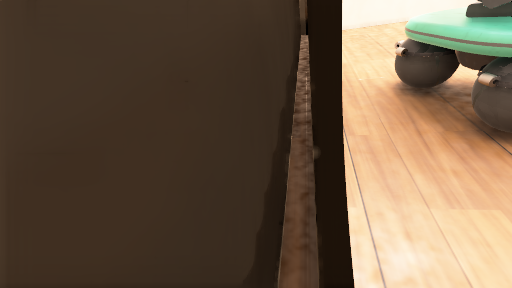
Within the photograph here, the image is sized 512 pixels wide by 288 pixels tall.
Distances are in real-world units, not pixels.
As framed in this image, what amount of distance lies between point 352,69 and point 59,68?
1391 mm

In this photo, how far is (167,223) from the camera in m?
0.114

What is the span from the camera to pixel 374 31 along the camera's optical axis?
78.74 inches

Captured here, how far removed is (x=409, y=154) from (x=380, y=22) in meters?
2.030

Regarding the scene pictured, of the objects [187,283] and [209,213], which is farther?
[209,213]

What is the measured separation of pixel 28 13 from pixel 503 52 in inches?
31.81

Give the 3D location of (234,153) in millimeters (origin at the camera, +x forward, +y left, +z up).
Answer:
(215, 19, -8)

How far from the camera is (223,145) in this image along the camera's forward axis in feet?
0.620

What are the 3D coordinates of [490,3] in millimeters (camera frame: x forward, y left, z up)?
(633, -612, 367)

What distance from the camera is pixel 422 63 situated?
848 mm

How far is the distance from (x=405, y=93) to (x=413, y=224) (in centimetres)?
65.7

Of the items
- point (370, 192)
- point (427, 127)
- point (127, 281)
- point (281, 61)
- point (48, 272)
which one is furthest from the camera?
point (427, 127)

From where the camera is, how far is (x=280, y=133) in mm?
533

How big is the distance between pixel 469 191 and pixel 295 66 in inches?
35.36

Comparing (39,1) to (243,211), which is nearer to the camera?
(39,1)

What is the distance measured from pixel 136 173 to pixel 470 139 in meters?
0.834

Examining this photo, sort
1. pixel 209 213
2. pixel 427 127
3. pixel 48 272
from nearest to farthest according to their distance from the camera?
1. pixel 48 272
2. pixel 209 213
3. pixel 427 127

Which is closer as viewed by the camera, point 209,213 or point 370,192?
point 209,213

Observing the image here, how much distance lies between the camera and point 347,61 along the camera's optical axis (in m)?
1.417

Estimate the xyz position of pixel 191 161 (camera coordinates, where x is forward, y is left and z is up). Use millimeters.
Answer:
(138, 37, -10)

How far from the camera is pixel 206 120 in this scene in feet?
0.526

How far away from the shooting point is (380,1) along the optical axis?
2092mm

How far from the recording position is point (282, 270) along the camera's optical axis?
42.9 cm
